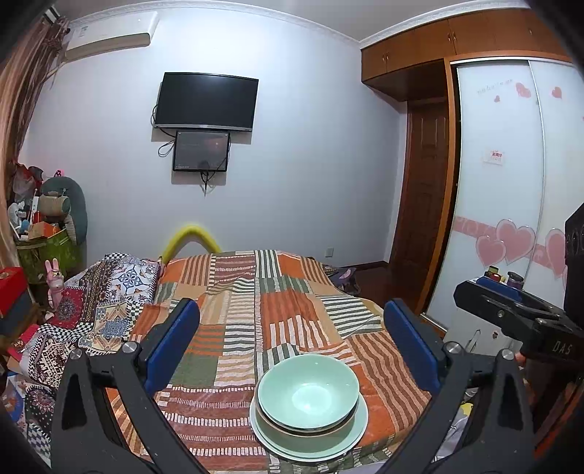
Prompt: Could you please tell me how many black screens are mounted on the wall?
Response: Two screens

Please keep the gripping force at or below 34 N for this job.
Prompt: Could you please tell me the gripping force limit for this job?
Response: The gripping force limit is 34 N.

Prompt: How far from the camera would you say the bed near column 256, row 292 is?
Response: roughly 0.76 m

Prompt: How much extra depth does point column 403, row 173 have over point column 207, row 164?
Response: roughly 0.84 m

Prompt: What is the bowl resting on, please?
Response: A stack of dishes on a patterned bedspread

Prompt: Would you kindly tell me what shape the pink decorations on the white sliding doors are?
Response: Heart-shaped

